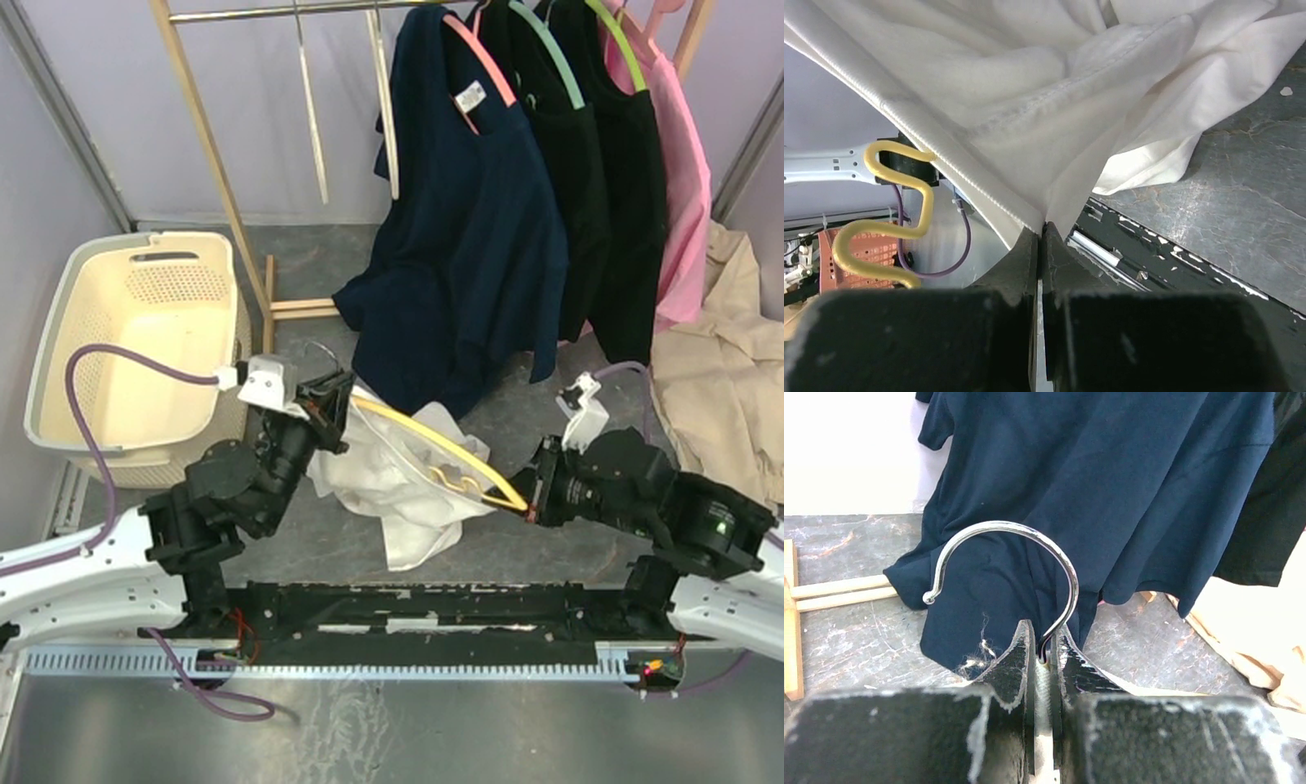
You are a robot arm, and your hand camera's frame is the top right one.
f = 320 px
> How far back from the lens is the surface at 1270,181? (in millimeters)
Approximately 246mm.
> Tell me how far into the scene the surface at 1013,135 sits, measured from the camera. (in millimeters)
Approximately 163mm.
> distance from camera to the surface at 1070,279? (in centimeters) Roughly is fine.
Approximately 8cm.
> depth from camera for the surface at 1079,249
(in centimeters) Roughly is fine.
Approximately 39cm.
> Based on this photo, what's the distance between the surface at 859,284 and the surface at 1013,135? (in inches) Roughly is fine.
Approximately 32in.
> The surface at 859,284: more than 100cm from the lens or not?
No.
